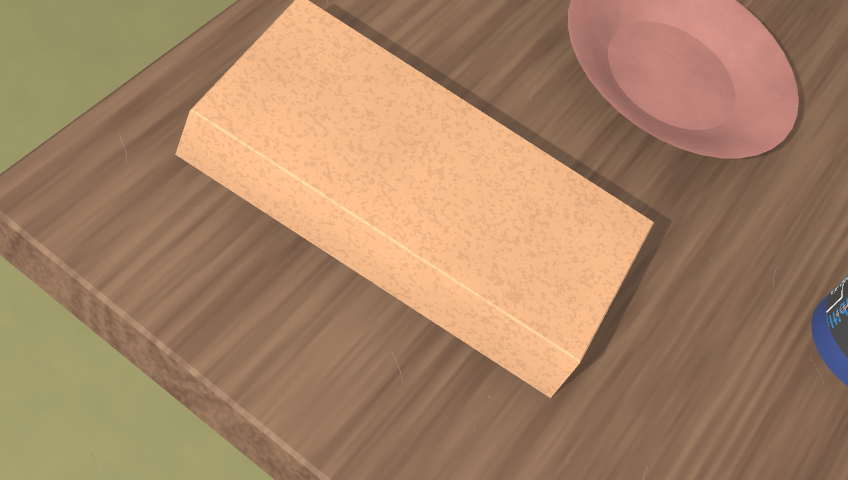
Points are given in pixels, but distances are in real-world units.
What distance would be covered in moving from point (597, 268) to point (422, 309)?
0.089 meters

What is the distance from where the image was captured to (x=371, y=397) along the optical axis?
2.157 ft

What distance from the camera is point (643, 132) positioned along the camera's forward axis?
0.824 metres

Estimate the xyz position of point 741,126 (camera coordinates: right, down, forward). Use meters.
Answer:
(0.187, -0.067, 0.842)

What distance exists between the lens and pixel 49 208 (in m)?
0.657

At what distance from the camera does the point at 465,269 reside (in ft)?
2.208

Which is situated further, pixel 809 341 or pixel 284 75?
pixel 809 341

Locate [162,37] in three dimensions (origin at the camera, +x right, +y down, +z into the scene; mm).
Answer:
(-345, -267, 1886)

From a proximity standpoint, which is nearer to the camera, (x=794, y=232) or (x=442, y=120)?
(x=442, y=120)

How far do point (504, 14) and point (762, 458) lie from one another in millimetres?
299

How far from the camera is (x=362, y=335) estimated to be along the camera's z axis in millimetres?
676

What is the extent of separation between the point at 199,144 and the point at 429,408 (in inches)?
6.59

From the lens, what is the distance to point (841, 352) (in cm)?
75.6

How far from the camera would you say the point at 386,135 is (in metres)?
0.705

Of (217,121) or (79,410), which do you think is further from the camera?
(79,410)

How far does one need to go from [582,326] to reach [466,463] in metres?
0.086

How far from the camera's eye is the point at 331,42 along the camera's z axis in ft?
2.391
